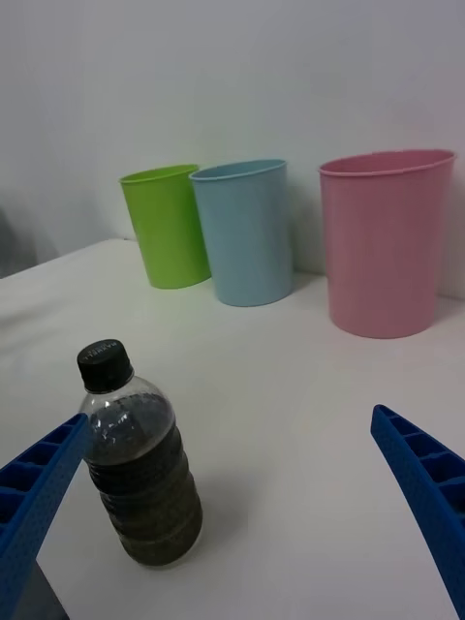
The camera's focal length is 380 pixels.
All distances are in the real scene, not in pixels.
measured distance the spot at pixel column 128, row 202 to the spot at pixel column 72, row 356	12.7 in.
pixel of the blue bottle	Not visible.
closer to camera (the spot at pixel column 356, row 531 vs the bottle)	The bottle.
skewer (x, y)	Not found.
